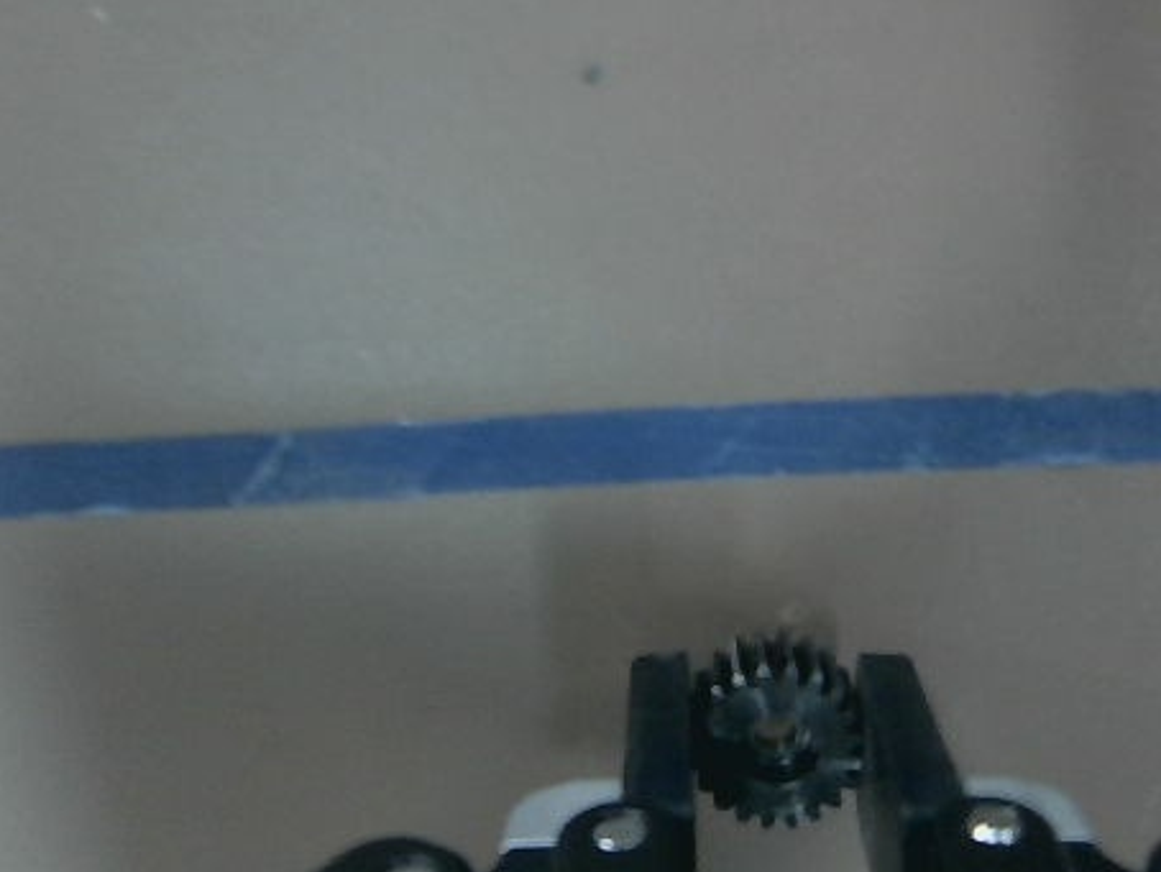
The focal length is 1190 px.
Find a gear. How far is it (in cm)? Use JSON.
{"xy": [778, 714], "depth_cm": 14.3}
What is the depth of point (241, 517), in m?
0.160
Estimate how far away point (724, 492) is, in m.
0.159
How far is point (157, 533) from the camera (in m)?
0.161
